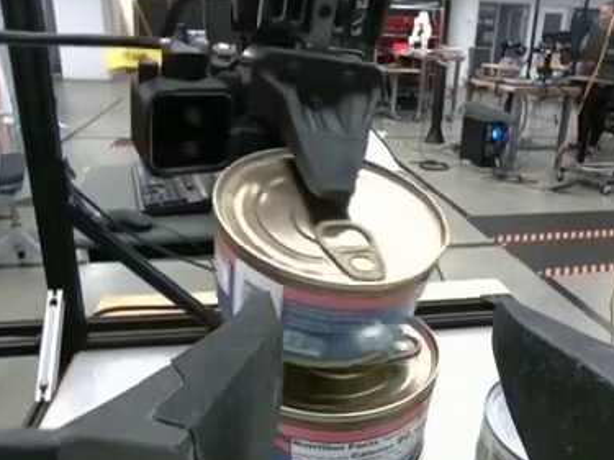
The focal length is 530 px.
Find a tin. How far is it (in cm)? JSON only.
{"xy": [341, 266], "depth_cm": 16.8}
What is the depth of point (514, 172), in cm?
536.9
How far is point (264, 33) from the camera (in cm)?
23.4
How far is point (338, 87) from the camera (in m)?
0.240
